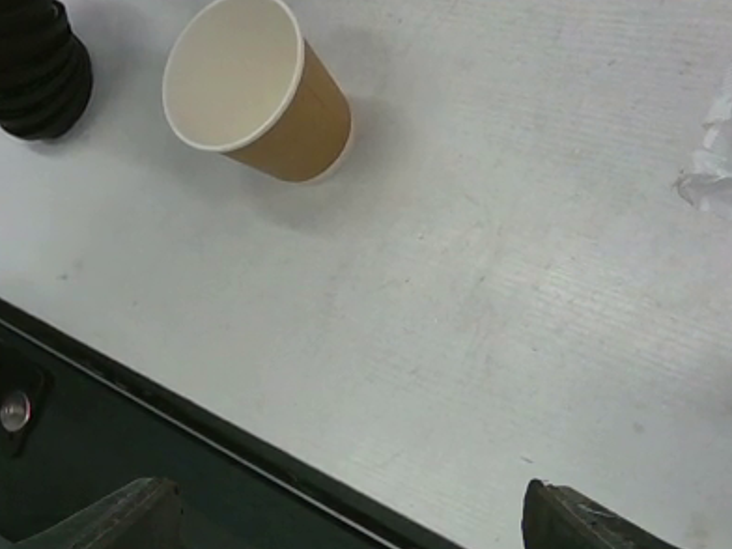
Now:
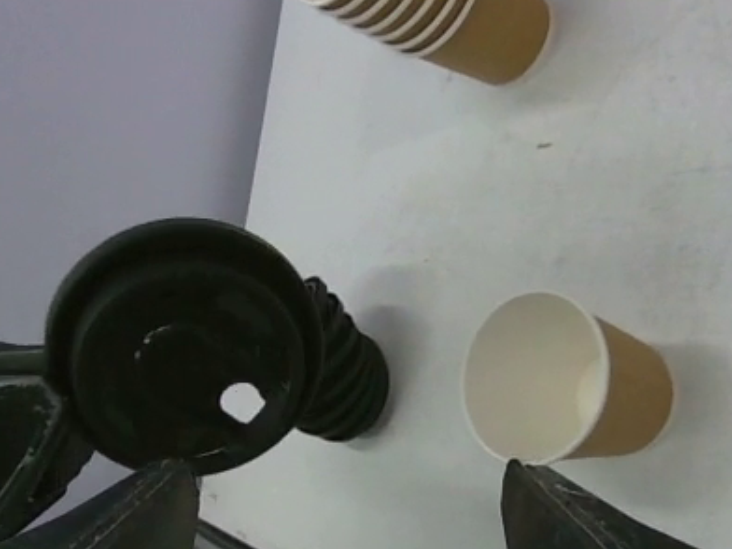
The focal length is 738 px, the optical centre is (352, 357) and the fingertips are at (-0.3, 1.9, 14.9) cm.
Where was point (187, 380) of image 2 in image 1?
out of view
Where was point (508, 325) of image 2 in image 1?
[222, 24]
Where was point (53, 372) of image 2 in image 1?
out of view
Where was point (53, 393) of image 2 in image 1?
out of view
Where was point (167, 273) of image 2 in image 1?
out of view
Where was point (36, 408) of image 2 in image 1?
out of view
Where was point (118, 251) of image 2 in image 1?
out of view
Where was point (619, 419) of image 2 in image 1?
[300, 129]
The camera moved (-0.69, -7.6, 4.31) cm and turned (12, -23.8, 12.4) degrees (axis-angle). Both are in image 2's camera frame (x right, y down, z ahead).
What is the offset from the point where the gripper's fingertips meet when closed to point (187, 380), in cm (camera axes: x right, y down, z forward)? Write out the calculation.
Same point in image 1: out of view, so can't triangulate
Depth ≈ 22.5 cm
Right of the camera = (x − centre x) × depth ÷ focal length = (187 − 352) × 22.5 ÷ 738 = -5.0 cm
Down from the camera = (y − centre y) × depth ÷ focal length = (380 − 357) × 22.5 ÷ 738 = 0.7 cm
From the fingertips = (right, down, depth) − fingertips = (-5.0, 0.7, 22.5) − (-0.3, 1.9, 14.9) = (-4.7, -1.2, 7.6) cm
Is that point where the fingertips would close? no
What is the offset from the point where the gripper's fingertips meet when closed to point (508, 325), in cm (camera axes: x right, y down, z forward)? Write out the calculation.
Same point in image 1: (222, 24)
Lens distortion: small
With the camera's turn undone = (222, 24) rotated by (-12, 23.8, -12.4) degrees = (482, 198)
Disparity in y = 198 − 325 = -127 px
Pixels from centre = 198 − 357 = -159 px
Depth = (focal length × move down − pixels from centre × move ahead) ÷ disparity = (738 × (-7.6) − (-159) × 4.31) ÷ (-127) = (-5608.8 − (-685.29)) ÷ (-127) = -4923.51 ÷ (-127) = 38.8 cm
Right of the camera = (x − centre x) × depth ÷ focal length = (508 − 352) × 38.8 ÷ 738 = 8.2 cm
Down from the camera = (y − centre y) × depth ÷ focal length = (325 − 357) × 38.8 ÷ 738 = -1.7 cm
From the fingertips = (right, down, depth) − fingertips = (8.2, -1.7, 38.8) − (-0.3, 1.9, 14.9) = (8.5, -3.6, 23.9) cm
Is that point where the fingertips would close? no
